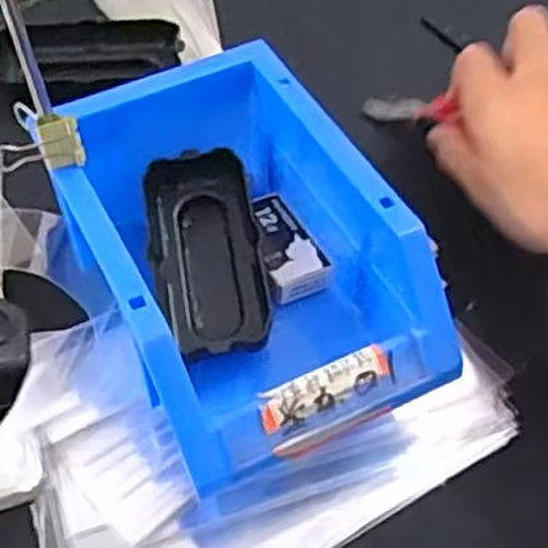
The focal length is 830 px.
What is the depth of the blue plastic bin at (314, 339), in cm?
38.6
